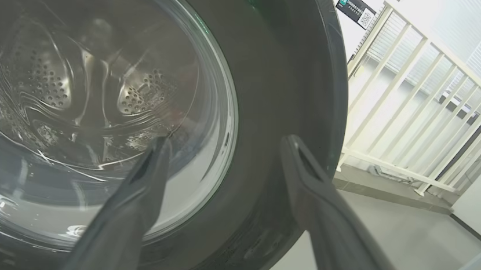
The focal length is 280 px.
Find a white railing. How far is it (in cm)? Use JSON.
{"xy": [414, 138], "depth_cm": 220.2}
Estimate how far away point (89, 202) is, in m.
0.382
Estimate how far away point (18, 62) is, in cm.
30.6
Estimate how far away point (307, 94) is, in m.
0.268
